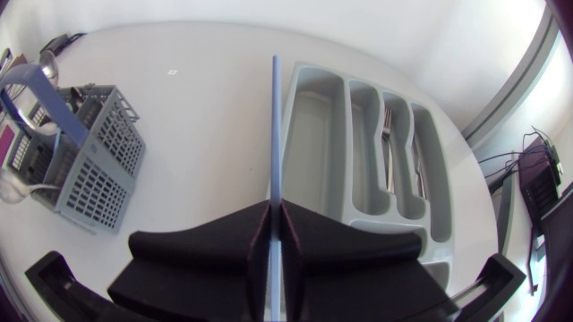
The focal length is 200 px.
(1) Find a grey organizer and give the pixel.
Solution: (313, 134)
